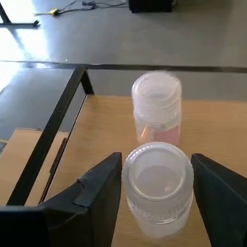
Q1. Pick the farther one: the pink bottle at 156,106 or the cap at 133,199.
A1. pink bottle

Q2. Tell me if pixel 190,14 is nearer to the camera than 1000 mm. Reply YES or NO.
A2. NO

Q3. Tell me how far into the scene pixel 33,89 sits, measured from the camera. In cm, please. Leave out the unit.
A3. 188.0

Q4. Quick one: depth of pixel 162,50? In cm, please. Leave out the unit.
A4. 196.7

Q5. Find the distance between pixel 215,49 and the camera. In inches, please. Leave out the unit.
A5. 73.7

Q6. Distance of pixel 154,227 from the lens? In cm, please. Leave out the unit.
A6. 11.1

